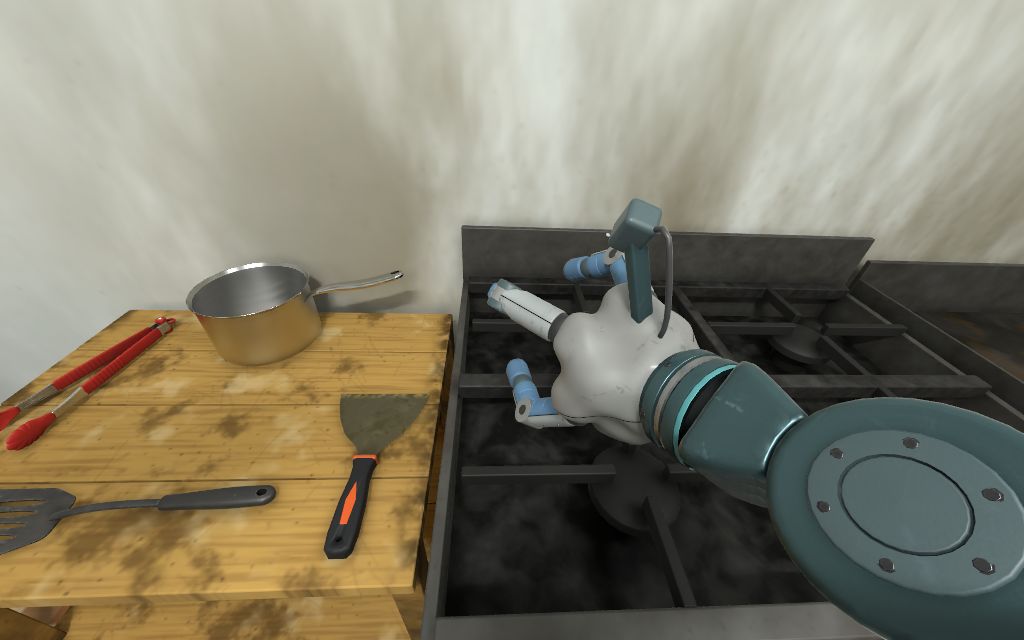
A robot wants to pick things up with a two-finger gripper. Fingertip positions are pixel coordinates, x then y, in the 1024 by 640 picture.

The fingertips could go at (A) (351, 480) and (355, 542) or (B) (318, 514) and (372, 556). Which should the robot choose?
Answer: B

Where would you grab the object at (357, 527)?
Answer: [[333, 504], [376, 503]]

